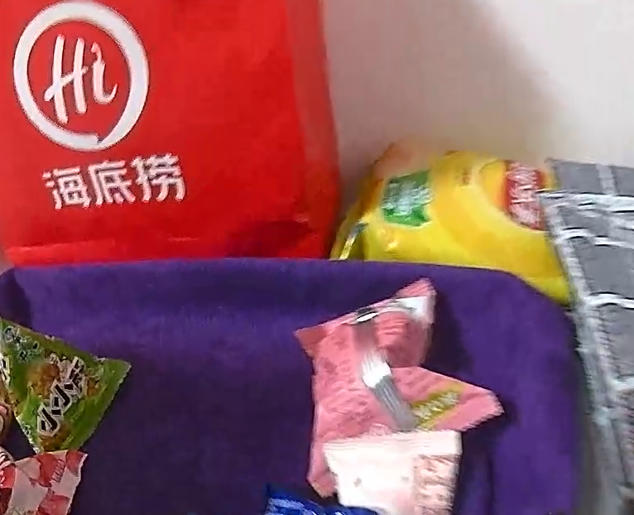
Query: Which is farther from the spot the photo was taken from, the point at (115,435) or the point at (361,452)?
Result: The point at (115,435).
Query: I want to know how far the point at (173,271) is from the camera. (Unit: mm)
Result: 288mm.
Query: Please report the distance between the lens and the point at (368,178). (Unit: mm)
Result: 328mm.
Query: Need depth of the point at (0,320) from the camera. (Unit: mm)
Result: 214mm.
Query: distance camera the point at (275,127)
(Unit: mm)
Result: 234mm.
Query: Check: the point at (500,504) nearer than 300mm to camera?
Result: Yes.
